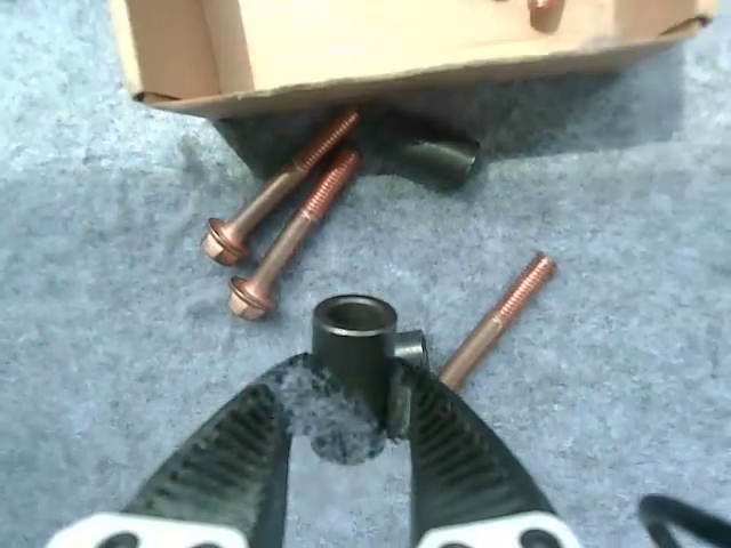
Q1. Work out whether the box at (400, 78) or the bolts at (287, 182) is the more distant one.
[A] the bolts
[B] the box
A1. A

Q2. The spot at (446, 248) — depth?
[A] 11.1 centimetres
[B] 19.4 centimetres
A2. B

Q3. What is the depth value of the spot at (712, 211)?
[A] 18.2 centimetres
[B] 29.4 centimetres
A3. A

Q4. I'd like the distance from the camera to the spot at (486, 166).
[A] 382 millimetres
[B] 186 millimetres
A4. B

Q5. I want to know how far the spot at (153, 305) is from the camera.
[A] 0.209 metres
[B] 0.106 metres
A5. A

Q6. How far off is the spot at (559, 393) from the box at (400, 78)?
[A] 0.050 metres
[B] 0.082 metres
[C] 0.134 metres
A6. C

